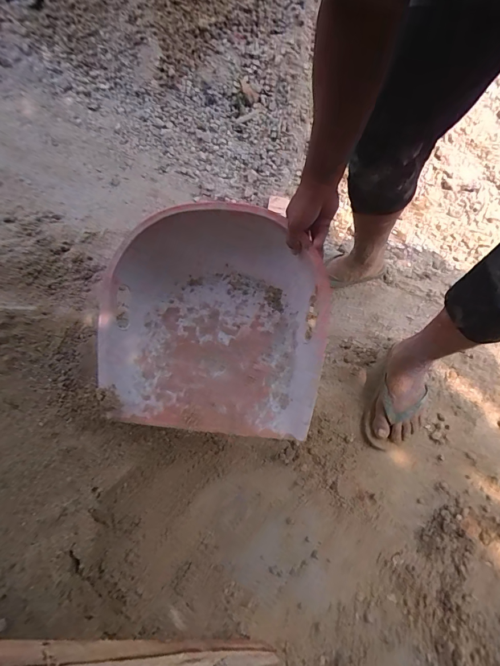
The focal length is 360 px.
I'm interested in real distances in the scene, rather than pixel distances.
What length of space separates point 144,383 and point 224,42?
1189 millimetres

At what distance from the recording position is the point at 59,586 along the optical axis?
0.525 m

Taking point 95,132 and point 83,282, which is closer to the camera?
point 83,282

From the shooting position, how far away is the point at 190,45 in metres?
1.229

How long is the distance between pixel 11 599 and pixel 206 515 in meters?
0.333

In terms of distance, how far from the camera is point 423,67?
1.638 ft

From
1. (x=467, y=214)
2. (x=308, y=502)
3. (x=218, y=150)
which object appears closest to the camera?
(x=308, y=502)

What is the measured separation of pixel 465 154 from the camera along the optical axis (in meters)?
1.109

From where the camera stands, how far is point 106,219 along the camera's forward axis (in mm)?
1099

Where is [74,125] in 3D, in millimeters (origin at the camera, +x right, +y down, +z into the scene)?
(-627, -740, 1283)

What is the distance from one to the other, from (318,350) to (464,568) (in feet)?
1.700

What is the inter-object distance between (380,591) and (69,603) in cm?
54.6

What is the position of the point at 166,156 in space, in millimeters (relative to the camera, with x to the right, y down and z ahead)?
(-280, -590, 1201)

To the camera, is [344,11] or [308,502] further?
[308,502]

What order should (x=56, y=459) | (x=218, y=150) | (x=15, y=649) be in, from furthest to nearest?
(x=218, y=150) → (x=56, y=459) → (x=15, y=649)

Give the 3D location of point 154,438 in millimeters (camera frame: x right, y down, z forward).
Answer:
(-197, 218, 744)

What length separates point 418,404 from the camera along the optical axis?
798mm

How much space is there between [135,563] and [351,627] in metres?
0.411

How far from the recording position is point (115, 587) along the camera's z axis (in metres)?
0.596

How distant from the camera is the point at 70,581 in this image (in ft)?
1.754

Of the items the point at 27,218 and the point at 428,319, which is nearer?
the point at 428,319

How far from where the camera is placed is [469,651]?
624 mm

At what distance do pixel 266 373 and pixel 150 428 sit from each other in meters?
0.278
